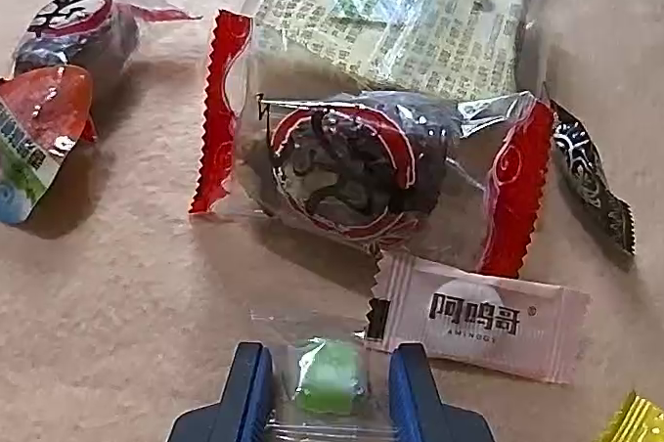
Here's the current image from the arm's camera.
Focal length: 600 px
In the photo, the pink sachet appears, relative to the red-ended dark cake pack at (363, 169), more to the right.
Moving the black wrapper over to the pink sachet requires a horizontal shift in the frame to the left.
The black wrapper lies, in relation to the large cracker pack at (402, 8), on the right side of it in the image.
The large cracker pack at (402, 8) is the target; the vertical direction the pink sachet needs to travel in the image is up.
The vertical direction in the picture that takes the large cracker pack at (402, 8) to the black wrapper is down.
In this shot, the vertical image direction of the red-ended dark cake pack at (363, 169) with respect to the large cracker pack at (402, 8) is down.
